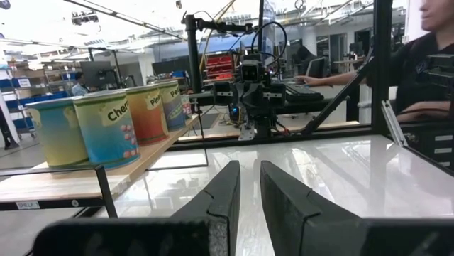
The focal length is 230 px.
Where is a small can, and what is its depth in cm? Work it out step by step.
Pixel: (103, 112)
Edge pixels: (98, 93), (116, 167)
Apparent size = √((116 − 98)² + (167 − 93)²) = 76 px
Actual size ≈ 9.7 cm
Distance = focal length × actual size ÷ apparent size = 230 × 9.7 ÷ 76 = 29.4 cm
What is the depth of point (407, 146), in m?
0.590
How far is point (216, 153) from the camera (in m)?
0.737
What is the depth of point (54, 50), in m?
4.573
